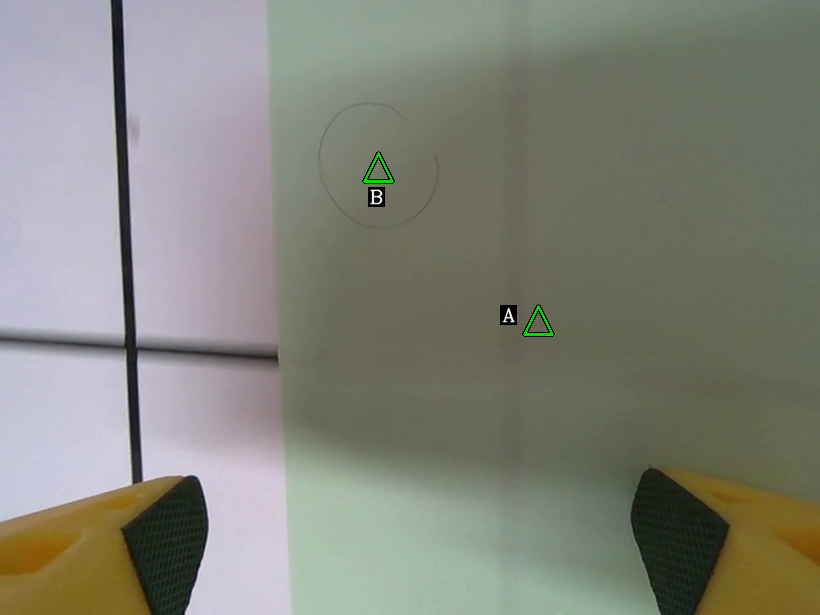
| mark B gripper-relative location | 1cm left / 5cm up / 4cm forward |
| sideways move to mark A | 2cm right |
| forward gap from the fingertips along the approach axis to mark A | 2cm |
